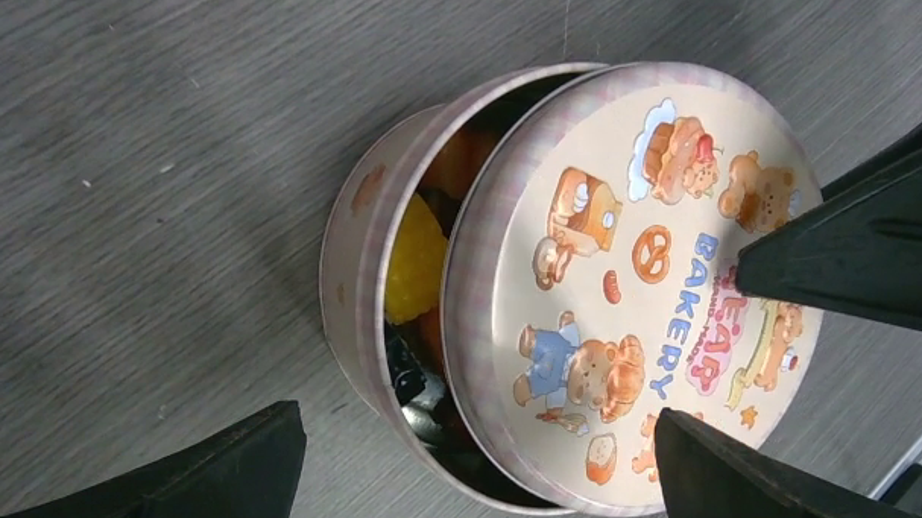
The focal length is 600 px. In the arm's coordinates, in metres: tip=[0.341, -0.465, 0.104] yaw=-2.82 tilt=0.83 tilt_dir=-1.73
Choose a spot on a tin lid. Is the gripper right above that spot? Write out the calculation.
Tin lid: pixel (596, 312)
Spot straight below the gripper: (472, 413)
Offset right in the picture ≈ 0.033 m
Offset up in the picture ≈ 0.025 m
Picture right, in the arm's axes = (cos(yaw), sin(yaw)) = (cos(-2.82), sin(-2.82)) = (-0.949, -0.316)
Picture up, in the arm's axes = (-sin(yaw), cos(yaw)) = (0.316, -0.949)
Move = offset right × picture right + offset up × picture up = 0.033 × (-0.949, -0.316) + 0.025 × (0.316, -0.949) = (-0.023, -0.034) m
Target = tip + move = (0.341, -0.465) + (-0.023, -0.034) = (0.318, -0.499) m
Distance to move = √((-0.023)² + (-0.034)²) = 0.041 m
Lined up (within 0.02 m)? 0.041 ≥ 0.02, so no
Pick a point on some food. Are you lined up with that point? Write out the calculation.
Food: pixel (416, 263)
Spot straight below the gripper: (472, 413)
Offset right in the picture ≈ -0.002 m
Offset up in the picture ≈ 0.036 m
Picture right, in the arm's axes = (cos(yaw), sin(yaw)) = (cos(-2.82), sin(-2.82)) = (-0.949, -0.316)
Picture up, in the arm's axes = (-sin(yaw), cos(yaw)) = (0.316, -0.949)
Move = offset right × picture right + offset up × picture up = -0.002 × (-0.949, -0.316) + 0.036 × (0.316, -0.949) = (0.013, -0.034) m
Target = tip + move = (0.341, -0.465) + (0.013, -0.034) = (0.354, -0.499) m
Distance to move = √(0.013² + (-0.034)²) = 0.036 m
Lined up (within 0.02 m)? 0.036 ≥ 0.02, so no
